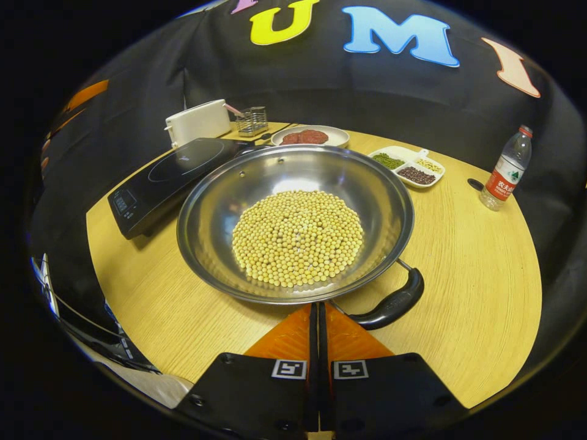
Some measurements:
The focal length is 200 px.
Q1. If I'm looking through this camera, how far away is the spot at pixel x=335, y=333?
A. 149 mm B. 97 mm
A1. B. 97 mm

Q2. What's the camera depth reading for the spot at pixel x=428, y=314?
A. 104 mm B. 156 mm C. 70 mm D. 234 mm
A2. B. 156 mm

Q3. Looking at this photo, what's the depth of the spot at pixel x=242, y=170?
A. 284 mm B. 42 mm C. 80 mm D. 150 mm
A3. A. 284 mm

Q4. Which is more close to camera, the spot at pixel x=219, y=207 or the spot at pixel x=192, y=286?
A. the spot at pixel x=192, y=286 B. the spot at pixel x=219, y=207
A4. A. the spot at pixel x=192, y=286

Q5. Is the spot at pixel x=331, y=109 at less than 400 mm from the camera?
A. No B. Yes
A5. A. No

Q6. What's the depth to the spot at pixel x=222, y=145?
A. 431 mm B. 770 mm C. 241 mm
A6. A. 431 mm

